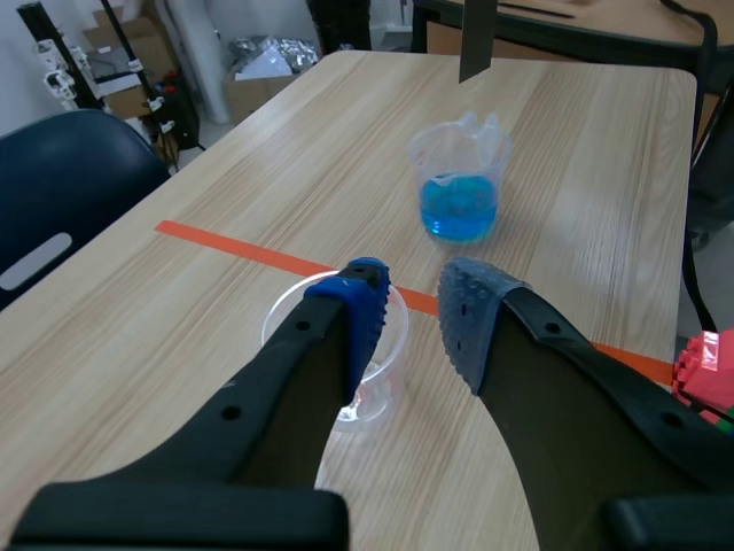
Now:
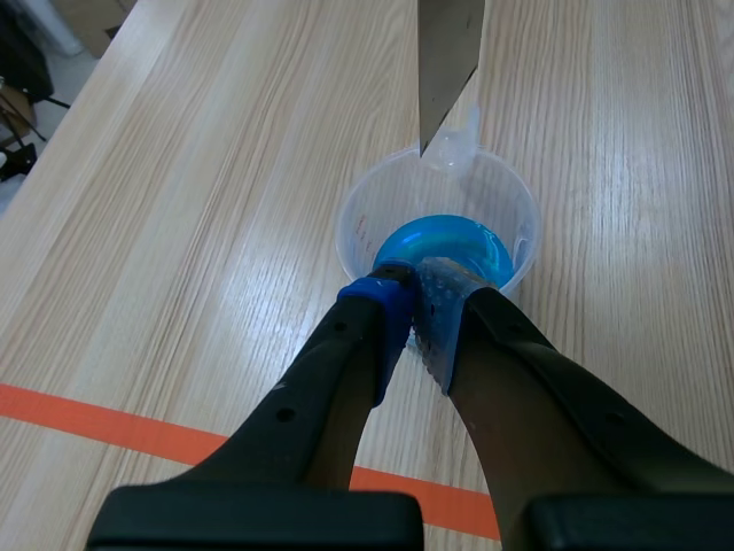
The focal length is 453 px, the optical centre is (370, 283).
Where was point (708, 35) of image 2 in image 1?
[654, 130]
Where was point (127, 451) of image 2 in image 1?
[250, 263]
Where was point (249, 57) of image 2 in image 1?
[372, 103]
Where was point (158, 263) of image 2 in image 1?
[291, 186]
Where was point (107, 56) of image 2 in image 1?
[283, 91]
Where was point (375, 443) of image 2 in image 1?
[399, 275]
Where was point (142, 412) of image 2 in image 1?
[265, 246]
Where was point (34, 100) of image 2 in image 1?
[182, 148]
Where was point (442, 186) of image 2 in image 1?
[468, 148]
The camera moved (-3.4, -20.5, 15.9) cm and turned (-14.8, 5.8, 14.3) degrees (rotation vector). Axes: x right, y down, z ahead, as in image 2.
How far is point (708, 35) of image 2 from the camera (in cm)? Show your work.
Match in image 1: (654, 130)
Lens distortion: small
With the camera's turn undone = (654, 130) rotated by (14.8, -5.8, -14.3) degrees = (566, -72)
Parallax in x = 566 − 708 = -142 px
Pixels from centre = 566 − 370 = 196 px
Depth = (focal length × move right − pixels from centre × move ahead) ÷ parallax = (453 × (-3.4) − 196 × 15.9) ÷ (-142) = (-1540.2 − 3116.4) ÷ (-142) = -4656.6 ÷ (-142) = 32.8 cm
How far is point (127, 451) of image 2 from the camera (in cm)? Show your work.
Match in image 1: (250, 263)
Lens distortion: small
With the camera's turn undone = (250, 263) rotated by (14.8, -5.8, -14.3) degrees = (177, 179)
Parallax in y = 179 − 451 = -272 px
Pixels from centre = 179 − 283 = -104 px
Depth = (focal length × move down − pixels from centre × move ahead) ÷ parallax = (453 × (-20.5) − (-104) × 15.9) ÷ (-272) = (-9286.5 − (-1653.6)) ÷ (-272) = -7632.9 ÷ (-272) = 28.1 cm
